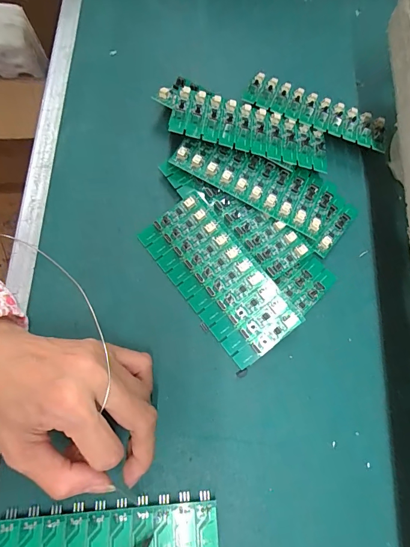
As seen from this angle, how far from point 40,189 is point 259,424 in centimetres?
25.9

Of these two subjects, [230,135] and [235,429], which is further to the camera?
[230,135]

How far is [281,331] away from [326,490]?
0.12 m

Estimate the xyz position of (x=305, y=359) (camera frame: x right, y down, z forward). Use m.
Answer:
(0.080, 0.068, 0.275)

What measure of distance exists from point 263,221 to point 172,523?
22.9cm

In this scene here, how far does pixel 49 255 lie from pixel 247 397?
0.614ft

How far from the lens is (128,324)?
266 mm

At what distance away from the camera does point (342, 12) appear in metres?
0.40

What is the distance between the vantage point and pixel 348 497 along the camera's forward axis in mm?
247

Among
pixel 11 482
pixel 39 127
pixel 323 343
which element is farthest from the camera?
pixel 39 127

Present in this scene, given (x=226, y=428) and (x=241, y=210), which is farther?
(x=241, y=210)

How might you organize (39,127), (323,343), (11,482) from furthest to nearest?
(39,127)
(323,343)
(11,482)

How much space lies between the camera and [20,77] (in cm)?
70.3

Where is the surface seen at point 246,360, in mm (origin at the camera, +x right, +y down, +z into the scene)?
(32, 67, 266)

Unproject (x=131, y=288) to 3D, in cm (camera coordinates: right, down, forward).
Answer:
(-5.9, 1.2, 27.7)

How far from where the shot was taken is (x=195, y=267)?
11.08 inches

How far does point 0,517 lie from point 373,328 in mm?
299

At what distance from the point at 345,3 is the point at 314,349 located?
406 millimetres

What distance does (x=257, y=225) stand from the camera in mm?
293

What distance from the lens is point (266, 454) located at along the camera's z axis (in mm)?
252

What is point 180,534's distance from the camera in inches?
8.89

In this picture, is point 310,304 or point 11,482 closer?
point 11,482

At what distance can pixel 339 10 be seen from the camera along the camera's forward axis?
1.326ft
